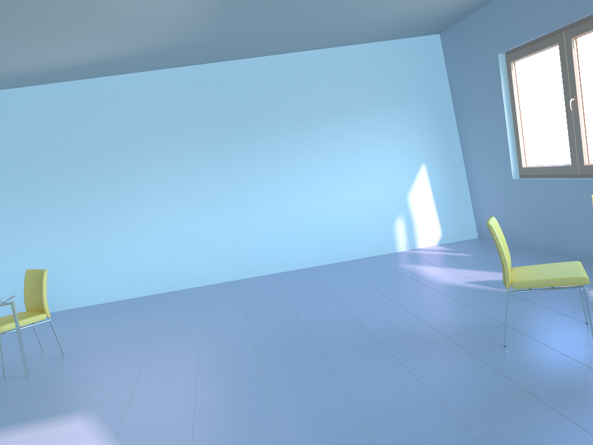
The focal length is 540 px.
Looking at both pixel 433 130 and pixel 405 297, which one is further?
pixel 433 130

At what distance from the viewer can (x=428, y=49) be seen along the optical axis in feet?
21.4

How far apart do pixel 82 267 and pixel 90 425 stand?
3.47 metres

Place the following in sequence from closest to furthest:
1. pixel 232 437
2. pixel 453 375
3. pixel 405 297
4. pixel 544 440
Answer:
pixel 544 440 < pixel 232 437 < pixel 453 375 < pixel 405 297

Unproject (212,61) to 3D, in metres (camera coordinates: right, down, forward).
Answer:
(-0.96, -1.82, 6.11)

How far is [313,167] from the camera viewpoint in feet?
20.6

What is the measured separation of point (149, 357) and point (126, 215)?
100 inches

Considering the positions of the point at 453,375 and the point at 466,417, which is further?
the point at 453,375

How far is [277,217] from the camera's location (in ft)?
20.4

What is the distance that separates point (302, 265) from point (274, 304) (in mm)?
1485

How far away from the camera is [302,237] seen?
6.27 meters

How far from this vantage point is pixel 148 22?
169 inches

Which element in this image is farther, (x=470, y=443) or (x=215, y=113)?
(x=215, y=113)

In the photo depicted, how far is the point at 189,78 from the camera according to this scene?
6.13 metres

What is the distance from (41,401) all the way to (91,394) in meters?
0.32

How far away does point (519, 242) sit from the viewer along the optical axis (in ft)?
18.4

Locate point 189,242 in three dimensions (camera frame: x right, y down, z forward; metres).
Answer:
(-1.22, 0.23, 6.15)

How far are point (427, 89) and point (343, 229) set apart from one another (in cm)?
199

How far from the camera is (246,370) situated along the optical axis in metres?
3.33

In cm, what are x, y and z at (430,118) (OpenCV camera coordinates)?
(162, -125, 649)

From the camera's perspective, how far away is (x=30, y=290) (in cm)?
433

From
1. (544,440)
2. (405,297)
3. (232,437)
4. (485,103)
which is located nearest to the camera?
(544,440)

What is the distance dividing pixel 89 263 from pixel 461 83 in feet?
15.5
